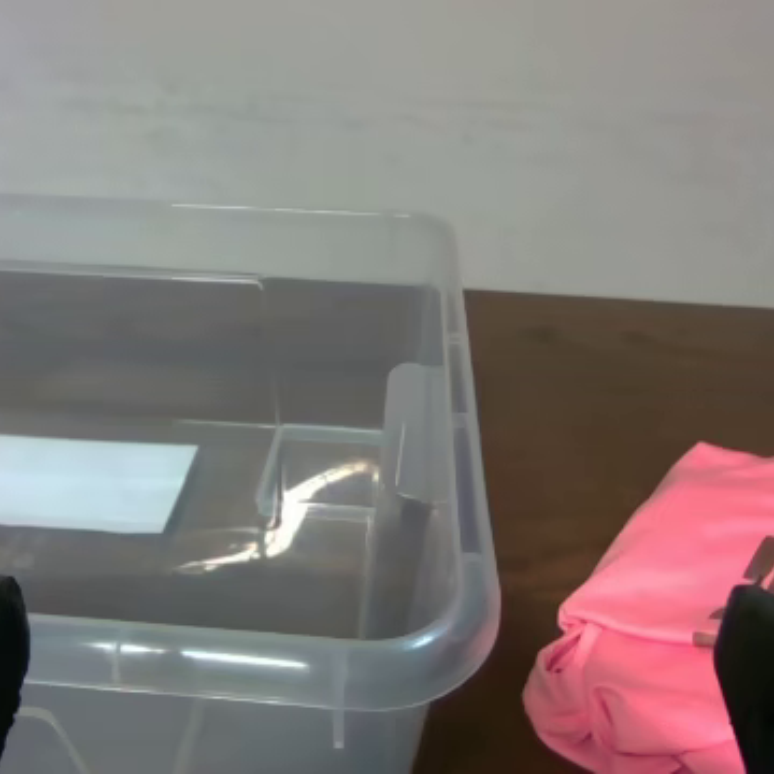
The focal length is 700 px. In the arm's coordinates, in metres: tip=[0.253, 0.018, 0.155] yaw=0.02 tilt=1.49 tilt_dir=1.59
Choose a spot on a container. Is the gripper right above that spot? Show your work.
Container: pixel (203, 355)
Spot straight below the gripper: below the image
Error right in the image ~ -0.096 m
Error up in the image ~ 0.281 m
Image right, in the arm's axes = (cos(yaw), sin(yaw)) = (cos(0.02), sin(0.02)) = (1.000, 0.020)
Image up, in the arm's axes = (-sin(yaw), cos(yaw)) = (-0.020, 1.000)
Move = error right * image right + error up * image up = -0.096 * (1.000, 0.020) + 0.281 * (-0.020, 1.000) = (-0.102, 0.279) m
Target = tip + move = (0.253, 0.018) + (-0.102, 0.279) = (0.151, 0.297) m
Length of the move = sqrt((-0.102)**2 + 0.279**2) = 0.297 m
Lined up (within 0.02 m)? 0.297 >= 0.02, so no
